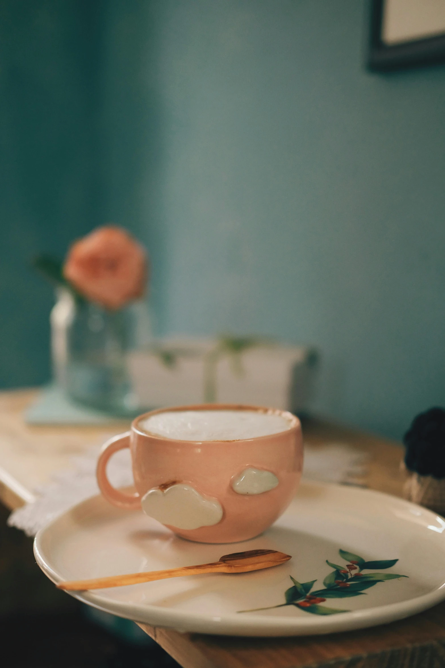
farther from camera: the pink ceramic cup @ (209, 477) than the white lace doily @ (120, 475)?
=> No
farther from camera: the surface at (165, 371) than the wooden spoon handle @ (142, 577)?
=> Yes
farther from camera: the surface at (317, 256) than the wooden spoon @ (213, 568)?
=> Yes
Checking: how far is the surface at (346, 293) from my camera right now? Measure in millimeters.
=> 921 millimeters
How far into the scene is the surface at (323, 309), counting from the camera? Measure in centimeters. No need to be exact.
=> 96 centimeters
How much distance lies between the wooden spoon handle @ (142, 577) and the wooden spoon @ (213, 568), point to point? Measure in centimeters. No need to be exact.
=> 4 centimeters
